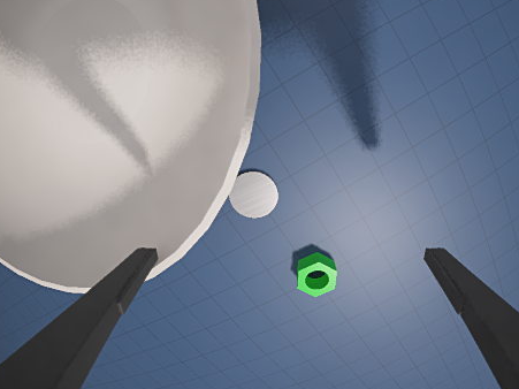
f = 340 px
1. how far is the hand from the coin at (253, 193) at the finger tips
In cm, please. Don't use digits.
Five centimetres.
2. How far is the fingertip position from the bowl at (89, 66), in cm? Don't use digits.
Thirteen centimetres.
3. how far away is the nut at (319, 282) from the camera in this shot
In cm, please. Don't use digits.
Seventeen centimetres.
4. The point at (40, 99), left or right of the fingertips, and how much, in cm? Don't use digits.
Left: thirteen centimetres.
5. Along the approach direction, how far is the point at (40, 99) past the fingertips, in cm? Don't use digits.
Five centimetres.
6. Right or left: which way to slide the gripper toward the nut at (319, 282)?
Right.
